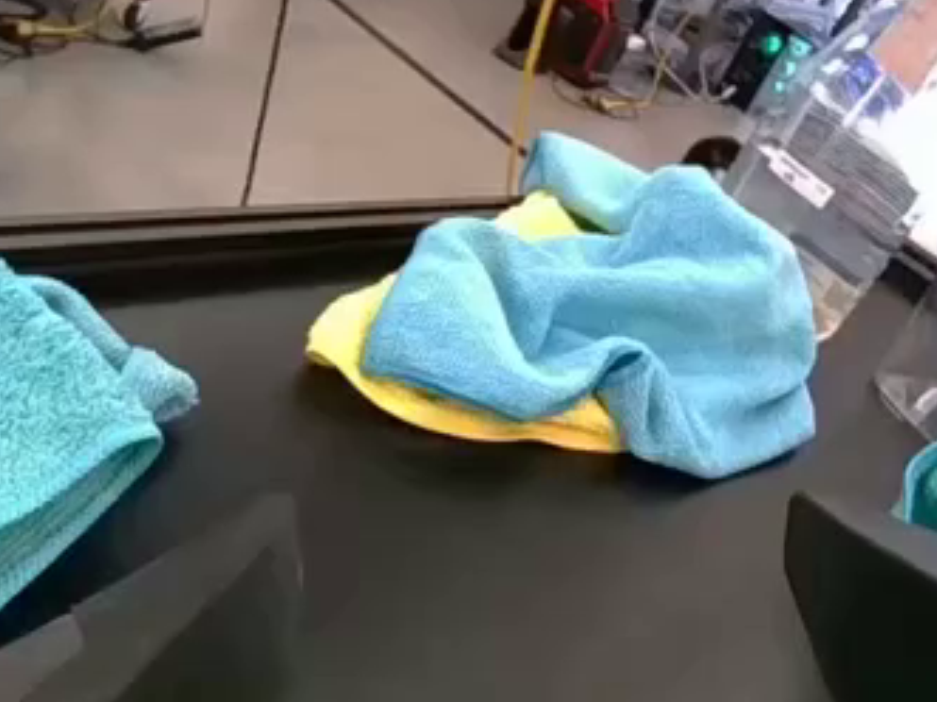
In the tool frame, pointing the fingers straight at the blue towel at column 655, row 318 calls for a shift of 7.2 cm right and 5.0 cm down.
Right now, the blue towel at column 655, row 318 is 29.0 cm from the gripper tips.
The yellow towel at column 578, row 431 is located 26.1 cm from the end effector's fingertips.
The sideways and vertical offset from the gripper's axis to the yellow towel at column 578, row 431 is 3.7 cm right and 8.7 cm down.
